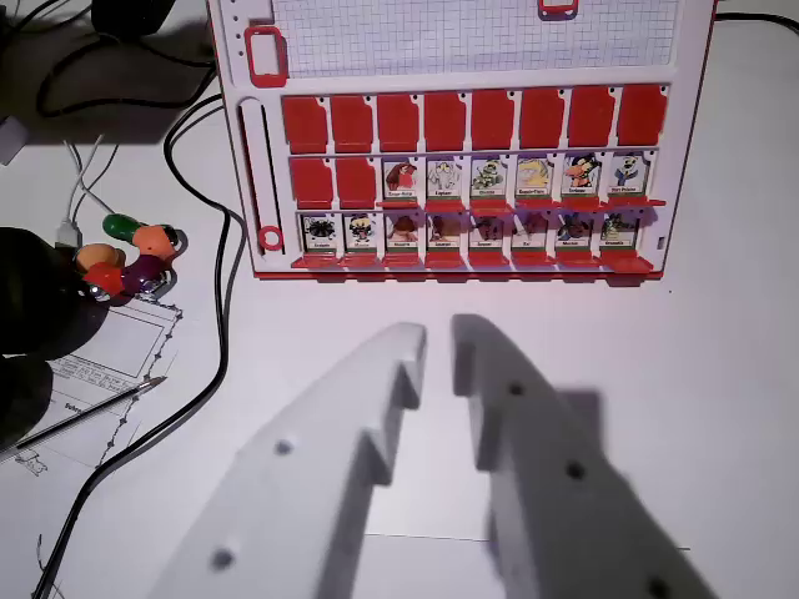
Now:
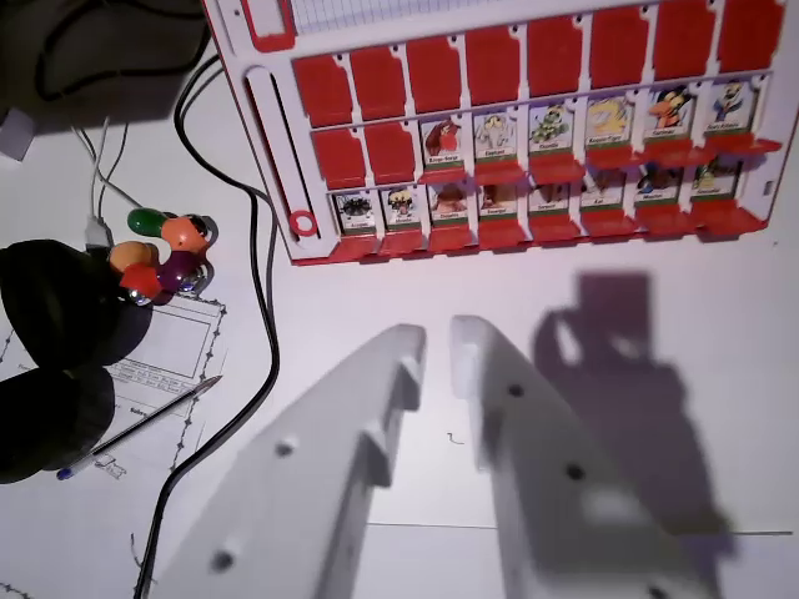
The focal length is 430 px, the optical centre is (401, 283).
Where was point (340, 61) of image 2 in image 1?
[321, 103]
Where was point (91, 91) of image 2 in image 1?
[89, 114]
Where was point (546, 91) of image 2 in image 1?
[485, 146]
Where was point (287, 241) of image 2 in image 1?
[253, 253]
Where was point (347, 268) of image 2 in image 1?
[305, 285]
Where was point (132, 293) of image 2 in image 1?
[93, 289]
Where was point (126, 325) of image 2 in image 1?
[80, 321]
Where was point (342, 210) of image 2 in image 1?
[308, 230]
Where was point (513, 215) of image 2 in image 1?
[456, 248]
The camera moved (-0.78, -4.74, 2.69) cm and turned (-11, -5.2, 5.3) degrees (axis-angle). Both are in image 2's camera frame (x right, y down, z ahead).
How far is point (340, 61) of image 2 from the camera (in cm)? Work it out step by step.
Same point in image 1: (321, 103)
Lens distortion: small
With the camera's turn undone = (321, 103) rotated by (11, 5.2, -5.3) degrees = (333, 8)
Shift in y = 8 − 61 = -53 px
Pixels from centre = 8 − 283 = -275 px
Depth = (focal length × move down − pixels from centre × move ahead) ÷ shift = (430 × (-4.74) − (-275) × 2.69) ÷ (-53) = (-2038.2 − (-739.75)) ÷ (-53) = -1298.45 ÷ (-53) = 24.5 cm
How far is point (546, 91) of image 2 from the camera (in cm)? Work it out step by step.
Same point in image 1: (485, 146)
Lens distortion: small
With the camera's turn undone = (485, 146) rotated by (11, 5.2, -5.3) degrees = (517, 33)
Shift in y = 33 − 91 = -58 px
Pixels from centre = 33 − 283 = -250 px
Depth = (focal length × move down − pixels from centre × move ahead) ÷ shift = (430 × (-4.74) − (-250) × 2.69) ÷ (-58) = (-2038.2 − (-672.5)) ÷ (-58) = -1365.7 ÷ (-58) = 23.5 cm
